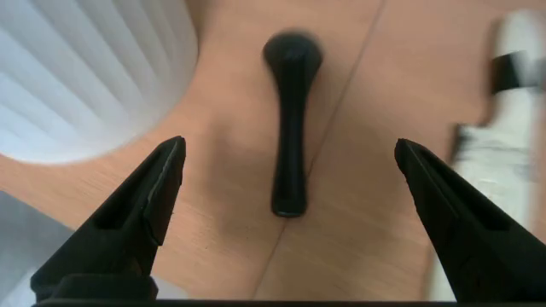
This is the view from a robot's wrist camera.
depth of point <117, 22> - 0.138 metres
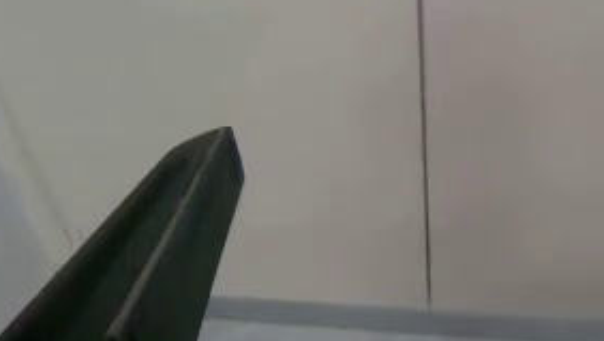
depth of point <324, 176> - 0.665 metres
